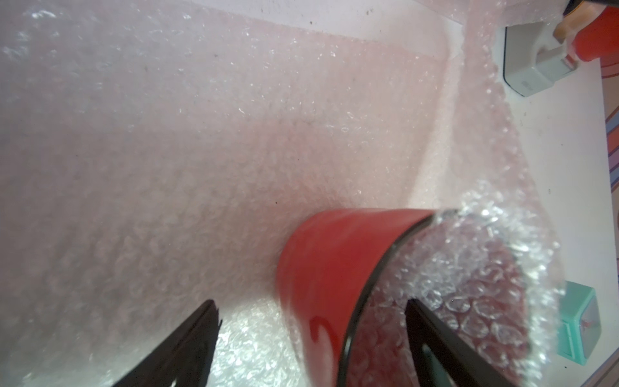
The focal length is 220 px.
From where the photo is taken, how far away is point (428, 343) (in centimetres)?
7.8

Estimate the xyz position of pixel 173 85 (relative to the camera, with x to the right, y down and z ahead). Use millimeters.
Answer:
(-71, -51, 113)

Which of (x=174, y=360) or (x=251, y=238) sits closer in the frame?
(x=174, y=360)

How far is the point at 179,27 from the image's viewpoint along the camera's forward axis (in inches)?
4.49

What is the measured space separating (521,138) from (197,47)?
1.086ft

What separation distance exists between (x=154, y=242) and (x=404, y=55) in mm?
212

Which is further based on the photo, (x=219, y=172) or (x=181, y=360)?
(x=219, y=172)

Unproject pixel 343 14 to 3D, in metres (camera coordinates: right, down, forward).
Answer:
(0.024, -0.118, 0.154)

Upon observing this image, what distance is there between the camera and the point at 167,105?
11.1 centimetres

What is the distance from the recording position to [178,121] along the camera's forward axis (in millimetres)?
113

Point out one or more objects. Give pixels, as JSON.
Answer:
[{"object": "red mug", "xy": [328, 261]}]

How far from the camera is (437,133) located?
0.622 feet

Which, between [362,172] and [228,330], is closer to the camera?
[228,330]

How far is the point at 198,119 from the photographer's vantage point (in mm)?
117

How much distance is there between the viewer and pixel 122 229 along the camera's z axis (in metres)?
0.104

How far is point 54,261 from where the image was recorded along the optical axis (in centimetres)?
9.4

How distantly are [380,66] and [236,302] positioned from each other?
7.16 inches

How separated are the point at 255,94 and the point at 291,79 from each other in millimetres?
26
